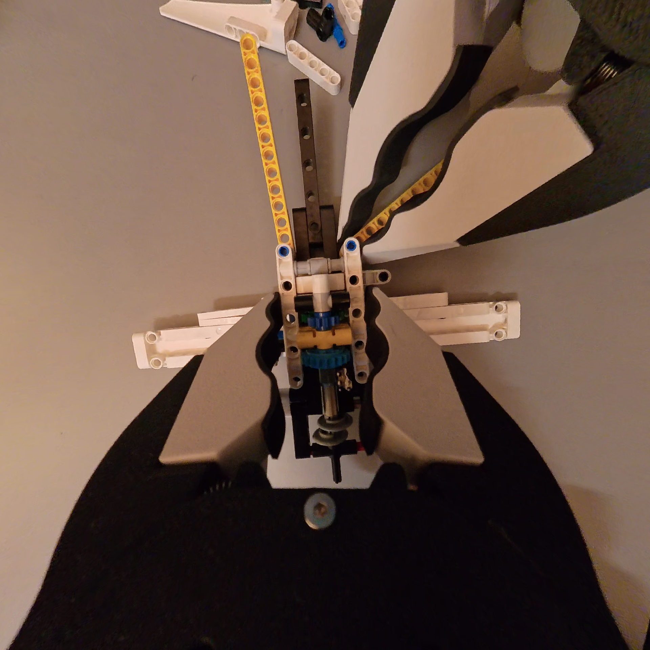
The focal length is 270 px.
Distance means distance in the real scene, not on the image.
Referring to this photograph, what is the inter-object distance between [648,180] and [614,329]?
155 millimetres

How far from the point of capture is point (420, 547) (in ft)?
0.150

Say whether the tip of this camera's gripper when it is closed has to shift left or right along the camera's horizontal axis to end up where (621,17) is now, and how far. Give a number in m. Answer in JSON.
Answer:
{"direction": "right", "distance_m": 0.054}

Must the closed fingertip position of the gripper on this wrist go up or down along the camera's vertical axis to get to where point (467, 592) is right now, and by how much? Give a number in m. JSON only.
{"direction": "down", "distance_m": 0.055}

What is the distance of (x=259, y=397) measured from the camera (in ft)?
0.254

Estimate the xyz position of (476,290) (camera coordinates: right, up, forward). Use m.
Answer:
(0.095, 0.022, 0.171)

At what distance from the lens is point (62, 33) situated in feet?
0.579

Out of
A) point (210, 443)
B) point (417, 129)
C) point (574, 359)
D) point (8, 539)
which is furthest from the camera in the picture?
point (8, 539)

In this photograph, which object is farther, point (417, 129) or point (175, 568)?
point (417, 129)

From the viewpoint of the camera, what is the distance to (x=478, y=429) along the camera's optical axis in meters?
0.069

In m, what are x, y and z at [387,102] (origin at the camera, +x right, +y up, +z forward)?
(0.021, 0.073, 0.090)

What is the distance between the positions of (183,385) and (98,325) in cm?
15.1

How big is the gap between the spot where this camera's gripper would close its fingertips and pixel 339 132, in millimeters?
109

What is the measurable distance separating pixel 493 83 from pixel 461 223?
0.472ft

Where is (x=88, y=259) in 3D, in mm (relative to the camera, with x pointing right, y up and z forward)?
(-157, 44, 182)

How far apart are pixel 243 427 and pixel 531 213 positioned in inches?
3.91

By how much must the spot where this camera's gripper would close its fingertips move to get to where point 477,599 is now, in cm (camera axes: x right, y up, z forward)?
(2.3, -5.5, -11.2)

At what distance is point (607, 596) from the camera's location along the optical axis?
173mm

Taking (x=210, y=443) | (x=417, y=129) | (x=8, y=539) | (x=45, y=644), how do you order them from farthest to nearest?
(x=8, y=539), (x=417, y=129), (x=210, y=443), (x=45, y=644)

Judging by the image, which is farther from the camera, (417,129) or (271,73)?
(271,73)

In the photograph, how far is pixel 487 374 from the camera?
17.3 centimetres

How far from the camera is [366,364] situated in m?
0.138

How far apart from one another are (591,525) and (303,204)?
0.895ft

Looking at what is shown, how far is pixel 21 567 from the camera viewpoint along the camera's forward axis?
19.1 centimetres

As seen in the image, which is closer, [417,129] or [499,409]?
[499,409]

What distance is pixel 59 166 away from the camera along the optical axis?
0.180 metres

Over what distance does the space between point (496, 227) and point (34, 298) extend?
269 millimetres
